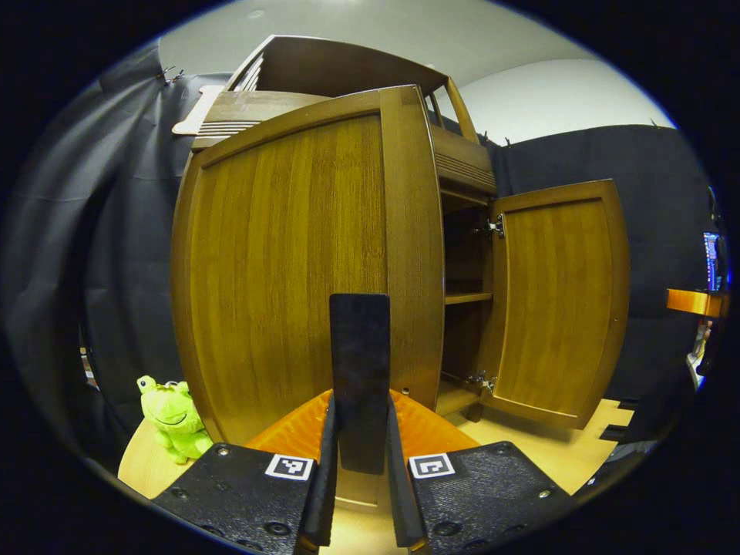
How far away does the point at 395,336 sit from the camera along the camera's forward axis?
0.144 metres

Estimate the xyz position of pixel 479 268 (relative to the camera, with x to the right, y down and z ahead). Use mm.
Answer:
(232, -22, 489)

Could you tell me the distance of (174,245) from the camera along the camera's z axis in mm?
200

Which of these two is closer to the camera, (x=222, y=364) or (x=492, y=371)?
(x=222, y=364)

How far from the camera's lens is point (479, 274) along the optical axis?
487 millimetres

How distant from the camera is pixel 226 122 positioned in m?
0.214

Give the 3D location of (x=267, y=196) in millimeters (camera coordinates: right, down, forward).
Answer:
(-79, -72, 171)

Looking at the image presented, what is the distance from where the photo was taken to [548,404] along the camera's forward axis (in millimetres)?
329

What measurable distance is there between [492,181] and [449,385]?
1.777ft

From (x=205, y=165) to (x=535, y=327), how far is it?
575 millimetres

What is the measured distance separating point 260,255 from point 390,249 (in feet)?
0.321

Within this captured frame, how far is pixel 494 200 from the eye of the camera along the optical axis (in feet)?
1.426

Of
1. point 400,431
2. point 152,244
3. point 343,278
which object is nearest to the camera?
point 400,431

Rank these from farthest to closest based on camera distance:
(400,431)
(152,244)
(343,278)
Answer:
1. (152,244)
2. (343,278)
3. (400,431)

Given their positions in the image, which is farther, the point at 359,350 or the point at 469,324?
the point at 469,324

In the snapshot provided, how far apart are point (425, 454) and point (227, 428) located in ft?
0.806

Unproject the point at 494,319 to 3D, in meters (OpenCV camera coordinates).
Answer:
(0.257, 0.097, 0.456)

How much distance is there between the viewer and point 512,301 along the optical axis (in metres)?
0.425

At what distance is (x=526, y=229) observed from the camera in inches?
15.26

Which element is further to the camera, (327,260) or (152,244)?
(152,244)

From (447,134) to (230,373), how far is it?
529 millimetres

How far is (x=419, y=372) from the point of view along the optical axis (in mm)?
140

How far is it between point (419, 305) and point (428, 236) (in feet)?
0.156
